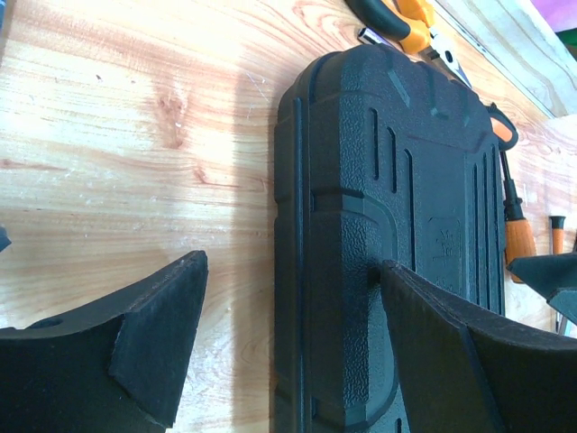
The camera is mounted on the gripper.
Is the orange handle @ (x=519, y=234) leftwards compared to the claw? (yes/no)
No
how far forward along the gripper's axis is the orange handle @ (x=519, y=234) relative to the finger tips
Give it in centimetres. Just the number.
13.5
